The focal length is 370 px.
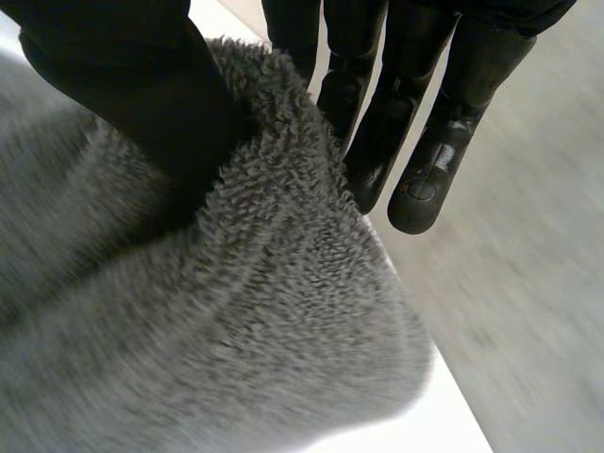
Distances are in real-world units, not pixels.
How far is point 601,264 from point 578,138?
188mm

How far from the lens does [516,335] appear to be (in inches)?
21.98

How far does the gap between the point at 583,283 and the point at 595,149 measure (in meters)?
0.195

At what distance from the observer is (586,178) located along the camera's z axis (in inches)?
21.14

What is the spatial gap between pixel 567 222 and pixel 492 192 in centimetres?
11.3

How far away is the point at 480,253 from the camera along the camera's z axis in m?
0.601

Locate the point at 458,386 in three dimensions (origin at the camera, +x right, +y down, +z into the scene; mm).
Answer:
(255, 260, 589)

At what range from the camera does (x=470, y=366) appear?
586 millimetres

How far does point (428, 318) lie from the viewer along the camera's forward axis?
630 mm

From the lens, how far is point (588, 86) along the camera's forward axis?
0.550 meters

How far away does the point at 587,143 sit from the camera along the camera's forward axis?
0.542 meters

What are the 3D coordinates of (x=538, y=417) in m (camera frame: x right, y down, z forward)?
(0.345, 0.279, 0.529)

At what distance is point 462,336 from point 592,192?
28.6cm

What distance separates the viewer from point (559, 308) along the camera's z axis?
0.534 m

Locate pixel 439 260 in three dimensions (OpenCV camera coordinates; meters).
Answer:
(0.241, 0.063, 0.636)

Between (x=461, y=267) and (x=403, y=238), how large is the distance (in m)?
0.110

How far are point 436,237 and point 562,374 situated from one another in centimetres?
26.3

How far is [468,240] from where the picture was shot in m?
0.614
